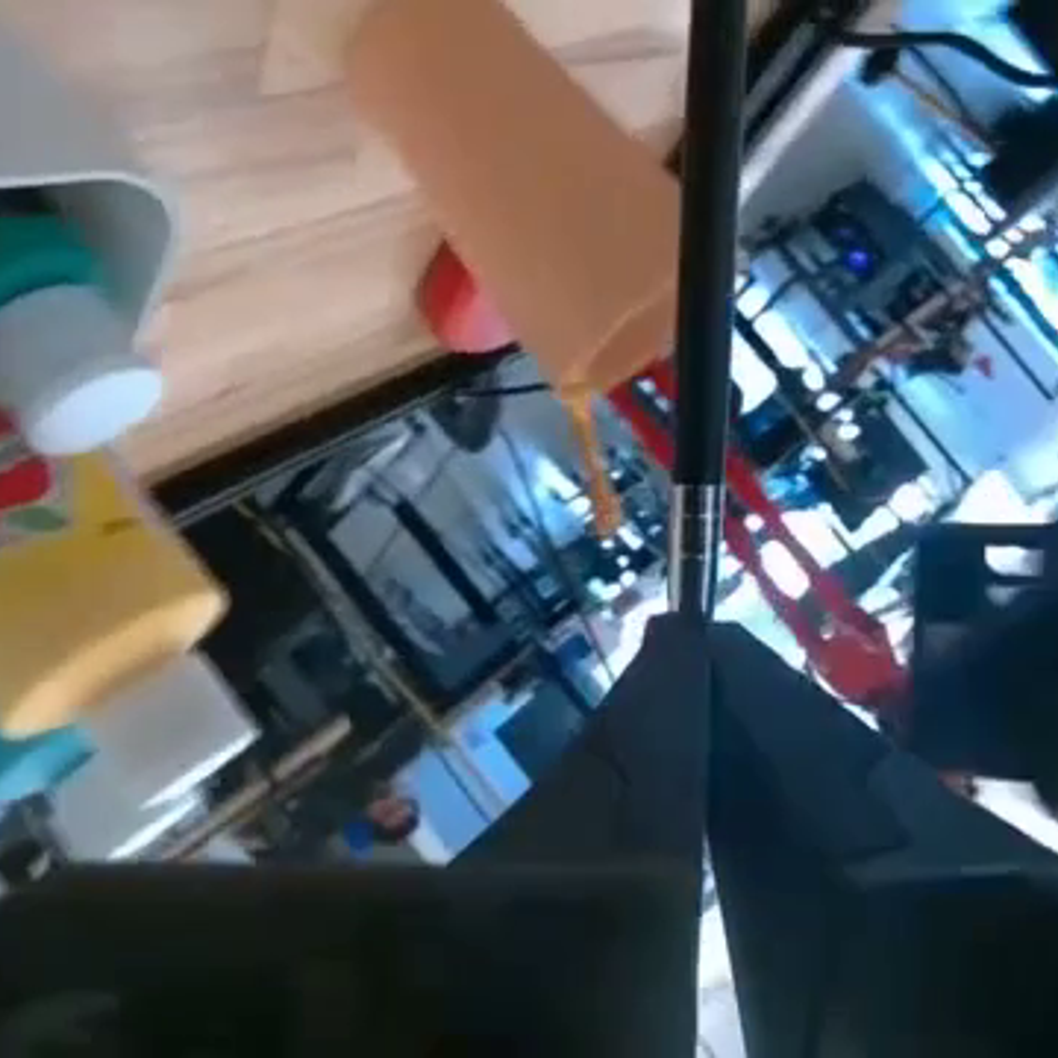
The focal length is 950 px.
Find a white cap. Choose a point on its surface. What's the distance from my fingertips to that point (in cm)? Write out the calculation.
Where the fingertips would meet: pixel (717, 697), depth: about 10.9 cm
White cap: pixel (66, 377), depth: about 17.0 cm
Ahead = object depth - fingertip depth = 17.0 - 10.9 = 6.1 cm
Right of the fingertips: about -11.1 cm
Down from the fingertips: about -4.7 cm
Distance = sqrt(ahead^2 + right^2 + down^2) = sqrt(6.1^2 + (-11.1)^2 + (-4.7)^2) = 13.5 cm
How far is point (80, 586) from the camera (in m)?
0.18
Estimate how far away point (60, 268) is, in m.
0.18
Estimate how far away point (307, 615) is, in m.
2.42
